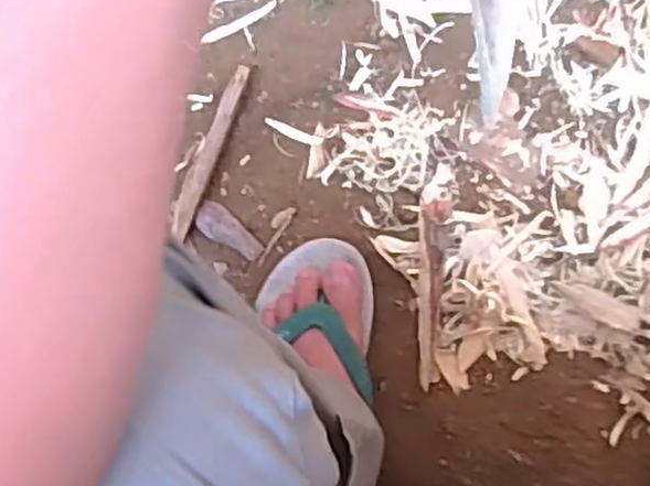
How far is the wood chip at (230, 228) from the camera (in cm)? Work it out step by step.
Edges: (200, 208), (259, 258)
True size: about 6.9 cm
Apparent size = sqrt((259 - 200)^2 + (258 - 208)^2) = 77 px
Focal length: about 790 px
Depth = focal length * true size / apparent size = 790 * 6.9 / 77 = 70.8 cm
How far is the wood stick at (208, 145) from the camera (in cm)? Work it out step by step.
Edges: (246, 65), (172, 237)
True size: about 16.3 cm
Apparent size = sqrt((246 - 172)^2 + (237 - 65)^2) = 187 px
Depth = focal length * true size / apparent size = 790 * 16.3 / 187 = 68.9 cm
